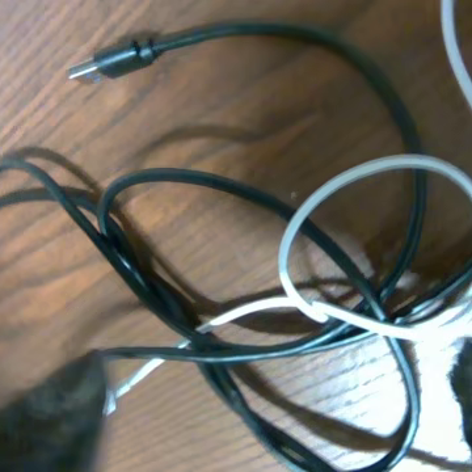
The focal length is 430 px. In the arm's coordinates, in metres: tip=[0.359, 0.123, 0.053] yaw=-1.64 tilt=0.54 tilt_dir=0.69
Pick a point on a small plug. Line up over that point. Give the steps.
Small plug: at (127, 58)
Where the gripper would land: (335, 327)
Error right in the picture ≈ -0.085 m
Error up in the picture ≈ 0.102 m
Picture right, in the arm's axes = (cos(yaw), sin(yaw)) = (cos(-1.64), sin(-1.64)) = (-0.069, -0.998)
Picture up, in the arm's axes = (-sin(yaw), cos(yaw)) = (0.998, -0.069)
Move = error right × picture right + error up × picture up = -0.085 × (-0.069, -0.998) + 0.102 × (0.998, -0.069) = (0.108, 0.078) m
New position = tip + move = (0.359, 0.123) + (0.108, 0.078) = (0.467, 0.201) m
Distance to move = √(0.108² + 0.078²) = 0.133 m
Lined up before the move (within 0.02 m)? 0.133 ≥ 0.02, so no
